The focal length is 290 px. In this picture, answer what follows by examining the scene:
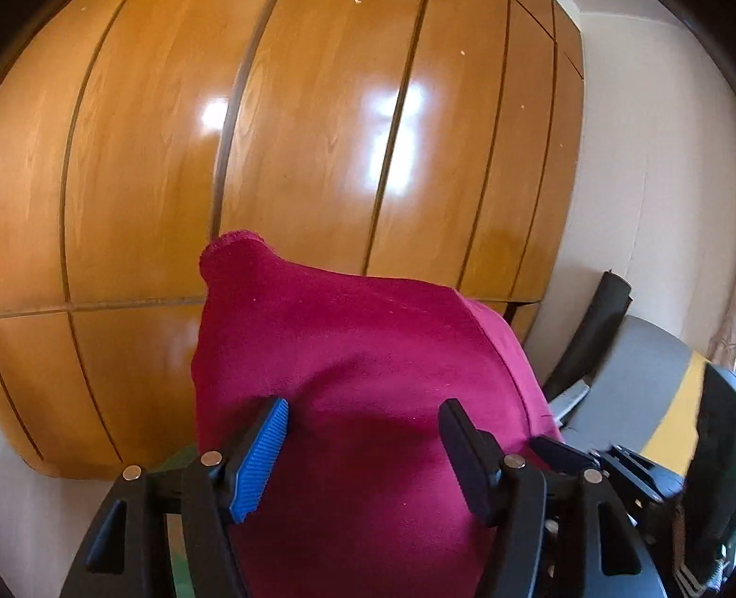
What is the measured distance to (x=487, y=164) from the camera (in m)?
0.889

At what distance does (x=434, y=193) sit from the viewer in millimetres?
833

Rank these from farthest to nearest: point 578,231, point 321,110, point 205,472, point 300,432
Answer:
point 578,231
point 321,110
point 300,432
point 205,472

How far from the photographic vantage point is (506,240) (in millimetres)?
1065

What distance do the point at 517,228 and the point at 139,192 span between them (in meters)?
1.286

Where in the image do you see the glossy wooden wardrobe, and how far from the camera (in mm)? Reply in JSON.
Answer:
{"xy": [323, 137], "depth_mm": 640}

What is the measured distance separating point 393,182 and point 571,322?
3.825 ft

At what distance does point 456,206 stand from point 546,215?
2.043ft

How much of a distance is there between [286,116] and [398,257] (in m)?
0.509

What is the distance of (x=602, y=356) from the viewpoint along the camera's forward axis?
91.7cm

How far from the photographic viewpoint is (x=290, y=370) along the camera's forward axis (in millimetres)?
126

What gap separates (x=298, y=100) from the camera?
571mm

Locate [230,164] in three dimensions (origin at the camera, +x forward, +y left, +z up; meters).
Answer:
(0.564, 0.314, 0.317)

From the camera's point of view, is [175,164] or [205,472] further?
[175,164]

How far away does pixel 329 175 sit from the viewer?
689mm

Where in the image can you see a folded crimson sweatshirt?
[366,373]

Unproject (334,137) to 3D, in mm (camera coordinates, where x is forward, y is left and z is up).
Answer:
(652, 84, 411)

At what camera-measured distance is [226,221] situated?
0.612 meters

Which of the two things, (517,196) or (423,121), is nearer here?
(423,121)

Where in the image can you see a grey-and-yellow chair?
(654, 373)
